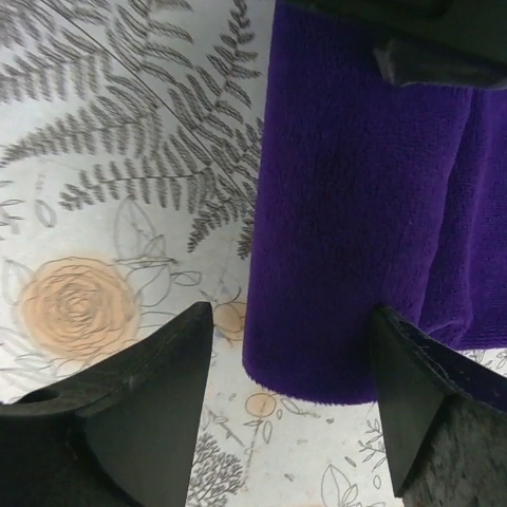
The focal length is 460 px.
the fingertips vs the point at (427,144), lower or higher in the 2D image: lower
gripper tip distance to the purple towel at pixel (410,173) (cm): 5.7
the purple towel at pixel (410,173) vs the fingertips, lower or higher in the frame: higher
